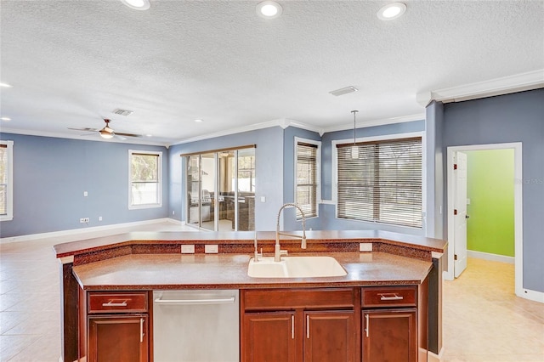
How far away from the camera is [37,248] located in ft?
18.0

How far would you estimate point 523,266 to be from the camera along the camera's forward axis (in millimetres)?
3225

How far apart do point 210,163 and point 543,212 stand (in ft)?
20.8

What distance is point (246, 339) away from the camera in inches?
66.1

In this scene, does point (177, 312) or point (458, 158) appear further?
point (458, 158)

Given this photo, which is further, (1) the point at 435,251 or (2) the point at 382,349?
(1) the point at 435,251

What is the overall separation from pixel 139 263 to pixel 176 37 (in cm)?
186

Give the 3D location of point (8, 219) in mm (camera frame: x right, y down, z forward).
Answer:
(-6050, 887, 5871)

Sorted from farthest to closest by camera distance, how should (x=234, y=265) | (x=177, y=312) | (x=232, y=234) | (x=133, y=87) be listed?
(x=133, y=87) > (x=232, y=234) > (x=234, y=265) > (x=177, y=312)

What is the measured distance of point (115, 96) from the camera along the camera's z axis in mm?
3555

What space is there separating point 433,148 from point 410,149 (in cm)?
135

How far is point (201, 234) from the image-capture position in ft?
8.26

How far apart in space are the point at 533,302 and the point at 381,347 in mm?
2824

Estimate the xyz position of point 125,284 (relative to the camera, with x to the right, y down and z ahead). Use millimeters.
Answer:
(-945, 665, 1650)

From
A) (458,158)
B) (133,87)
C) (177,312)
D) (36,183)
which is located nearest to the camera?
(177,312)

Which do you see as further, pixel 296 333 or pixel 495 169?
pixel 495 169

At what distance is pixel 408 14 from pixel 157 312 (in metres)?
2.65

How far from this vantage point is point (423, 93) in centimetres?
345

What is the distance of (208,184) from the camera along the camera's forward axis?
23.1ft

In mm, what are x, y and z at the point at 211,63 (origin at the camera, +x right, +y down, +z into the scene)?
(-610, -1181, 2570)

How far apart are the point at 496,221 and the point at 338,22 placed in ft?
16.2

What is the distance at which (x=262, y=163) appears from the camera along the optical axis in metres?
5.45

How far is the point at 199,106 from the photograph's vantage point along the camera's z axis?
415 cm
